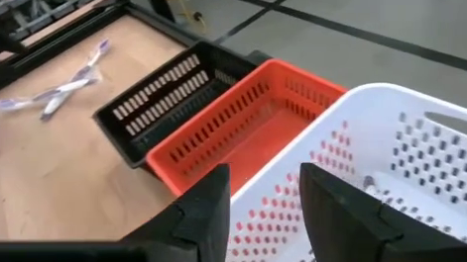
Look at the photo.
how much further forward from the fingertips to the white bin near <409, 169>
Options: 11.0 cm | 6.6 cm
11.0 cm
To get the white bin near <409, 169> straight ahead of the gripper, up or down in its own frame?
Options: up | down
down
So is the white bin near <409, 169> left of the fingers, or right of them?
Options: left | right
right
